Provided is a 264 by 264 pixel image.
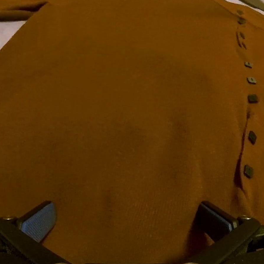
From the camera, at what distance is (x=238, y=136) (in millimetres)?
160

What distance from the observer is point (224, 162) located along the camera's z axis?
0.148 m

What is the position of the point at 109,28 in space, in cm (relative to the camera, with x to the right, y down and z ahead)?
(-2.1, -10.3, 20.1)

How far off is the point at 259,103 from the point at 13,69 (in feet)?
0.729

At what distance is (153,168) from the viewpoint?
14.0 centimetres

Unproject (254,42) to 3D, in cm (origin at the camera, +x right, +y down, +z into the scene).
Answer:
(16.0, -12.1, 24.1)

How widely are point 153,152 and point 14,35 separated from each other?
174mm

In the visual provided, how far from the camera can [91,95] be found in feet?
0.521

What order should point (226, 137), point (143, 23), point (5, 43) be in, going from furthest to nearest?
point (143, 23), point (5, 43), point (226, 137)

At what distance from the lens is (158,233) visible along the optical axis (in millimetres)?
122

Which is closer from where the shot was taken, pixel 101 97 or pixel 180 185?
pixel 180 185

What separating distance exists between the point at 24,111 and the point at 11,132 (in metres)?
0.018

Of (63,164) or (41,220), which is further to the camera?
(63,164)

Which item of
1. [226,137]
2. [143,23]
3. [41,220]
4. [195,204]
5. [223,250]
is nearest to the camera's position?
[223,250]

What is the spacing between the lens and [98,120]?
0.150 m

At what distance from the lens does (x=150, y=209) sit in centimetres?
12.8

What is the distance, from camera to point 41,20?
19.7 cm

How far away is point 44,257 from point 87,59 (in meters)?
0.154

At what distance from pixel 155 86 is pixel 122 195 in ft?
0.290

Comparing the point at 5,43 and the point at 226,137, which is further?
the point at 5,43

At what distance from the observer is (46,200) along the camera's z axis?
0.124m

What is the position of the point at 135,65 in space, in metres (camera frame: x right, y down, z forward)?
(0.003, -0.055, 0.178)

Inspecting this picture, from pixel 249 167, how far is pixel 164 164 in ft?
0.225
